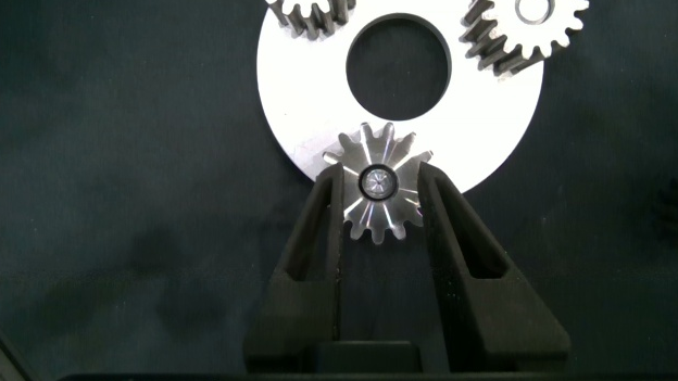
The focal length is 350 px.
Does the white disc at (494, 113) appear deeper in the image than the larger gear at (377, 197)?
Yes.
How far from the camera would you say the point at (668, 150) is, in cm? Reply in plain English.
Relative to the camera, the point at (668, 150) sits at a depth of 16.7cm.
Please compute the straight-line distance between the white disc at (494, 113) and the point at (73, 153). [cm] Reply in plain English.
The segment joining the white disc at (494, 113) and the point at (73, 153) has a length of 21.5cm.
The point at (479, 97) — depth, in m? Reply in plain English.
In camera coordinates, the point at (479, 97) has a depth of 0.163m.
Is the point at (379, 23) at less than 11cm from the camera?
No.
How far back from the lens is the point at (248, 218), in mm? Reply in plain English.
The point at (248, 218) sits 185mm from the camera.
